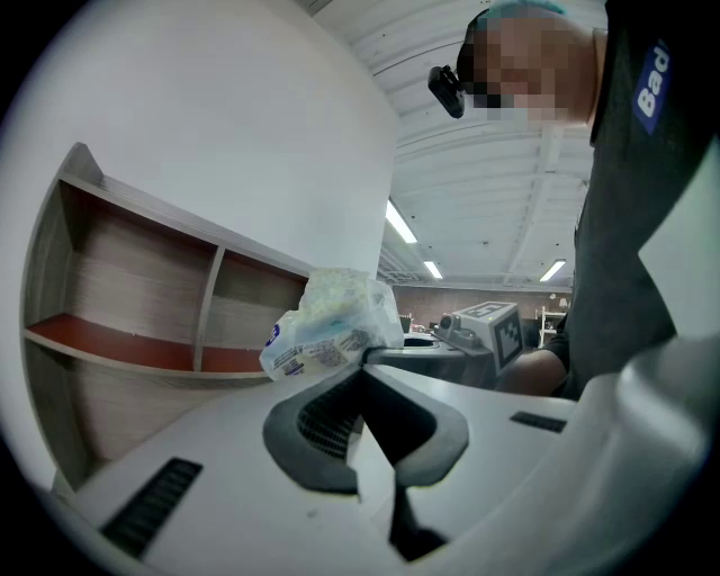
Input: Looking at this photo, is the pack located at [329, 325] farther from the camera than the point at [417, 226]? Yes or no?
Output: no
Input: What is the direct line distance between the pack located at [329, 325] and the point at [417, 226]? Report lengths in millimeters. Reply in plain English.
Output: The distance separating the pack located at [329, 325] and the point at [417, 226] is roughly 3492 millimeters.
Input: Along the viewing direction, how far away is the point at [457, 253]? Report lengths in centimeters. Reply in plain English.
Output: Seen from the camera, the point at [457, 253] lies at a depth of 382.2 centimeters.
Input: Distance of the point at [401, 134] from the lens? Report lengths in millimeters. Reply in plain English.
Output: Seen from the camera, the point at [401, 134] lies at a depth of 1491 millimeters.
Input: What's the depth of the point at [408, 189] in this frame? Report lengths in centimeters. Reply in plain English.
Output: The z-distance from the camera to the point at [408, 189] is 232.3 centimeters.
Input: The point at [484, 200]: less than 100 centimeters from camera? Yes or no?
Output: no
